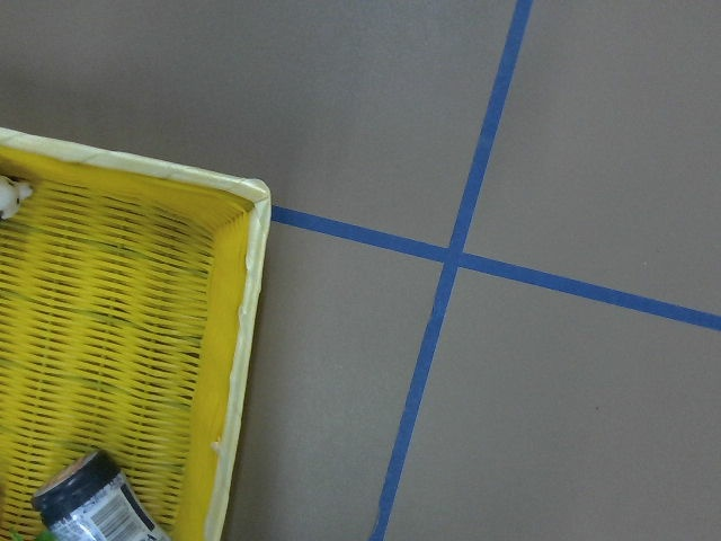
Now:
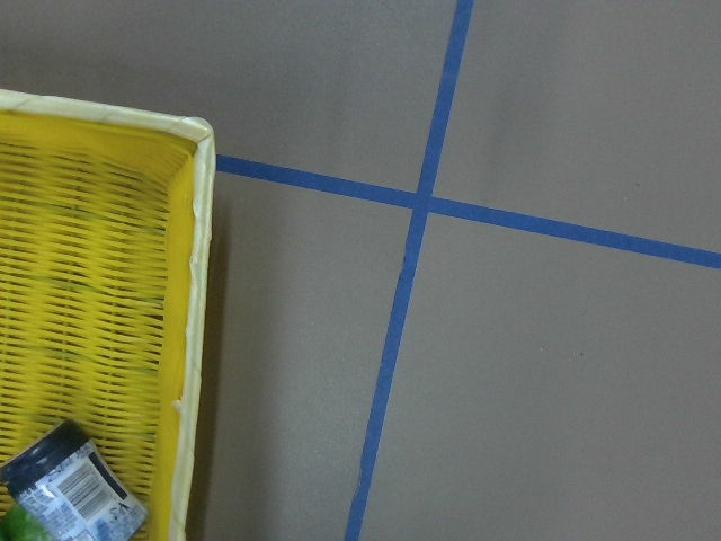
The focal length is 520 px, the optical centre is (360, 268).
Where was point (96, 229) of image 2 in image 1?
[140, 268]
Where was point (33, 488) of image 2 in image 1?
[67, 518]
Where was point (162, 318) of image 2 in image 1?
[199, 356]
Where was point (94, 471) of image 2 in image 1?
[125, 503]
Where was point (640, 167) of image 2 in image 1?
[661, 235]
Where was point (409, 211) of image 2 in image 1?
[440, 265]
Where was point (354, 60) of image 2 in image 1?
[396, 120]
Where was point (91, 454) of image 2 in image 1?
[123, 486]
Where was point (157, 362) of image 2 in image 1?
[190, 398]
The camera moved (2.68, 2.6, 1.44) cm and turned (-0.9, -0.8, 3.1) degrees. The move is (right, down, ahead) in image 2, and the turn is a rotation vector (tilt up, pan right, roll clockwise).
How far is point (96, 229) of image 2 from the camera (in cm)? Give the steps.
Same point in image 1: (140, 268)
Lens distortion: small
Without the rotation = (140, 268) rotated by (0.9, 0.8, -3.1) degrees = (149, 271)
Disparity in x = 149 − 96 = 53 px
Pixels from centre = 149 − 360 = -211 px
Depth = (focal length × move right − pixels from centre × move ahead) ÷ disparity = (520 × 2.68 − (-211) × 1.44) ÷ 53 = (1393.6 − (-303.84)) ÷ 53 = 1697.44 ÷ 53 = 32.0 cm
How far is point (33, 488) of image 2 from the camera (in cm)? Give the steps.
Same point in image 1: (67, 518)
Lens distortion: small
Without the rotation = (67, 518) rotated by (0.9, 0.8, -3.1) degrees = (92, 521)
Disparity in x = 92 − 33 = 59 px
Pixels from centre = 92 − 360 = -268 px
Depth = (focal length × move right − pixels from centre × move ahead) ÷ disparity = (520 × 2.68 − (-268) × 1.44) ÷ 59 = (1393.6 − (-385.92)) ÷ 59 = 1779.52 ÷ 59 = 30.2 cm
